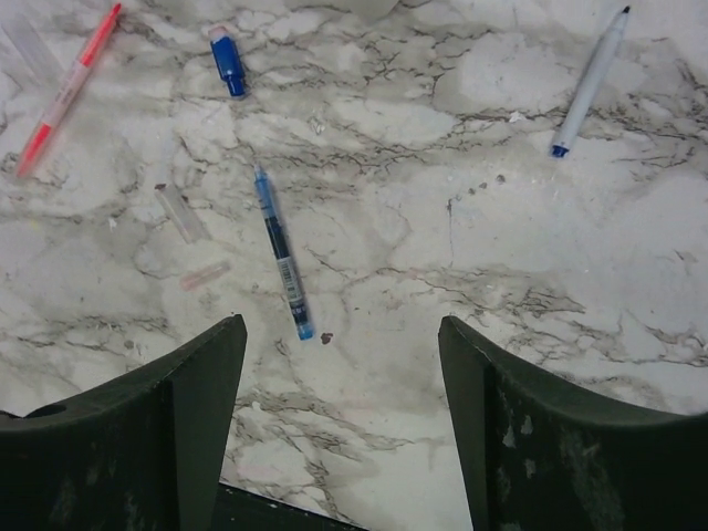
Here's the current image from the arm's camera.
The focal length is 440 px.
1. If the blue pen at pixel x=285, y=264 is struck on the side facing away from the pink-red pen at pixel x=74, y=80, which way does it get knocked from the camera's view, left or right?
Left.
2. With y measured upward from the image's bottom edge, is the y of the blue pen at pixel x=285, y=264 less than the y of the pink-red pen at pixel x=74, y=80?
Yes.
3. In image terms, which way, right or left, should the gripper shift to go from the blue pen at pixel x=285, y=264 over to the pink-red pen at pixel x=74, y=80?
Left.
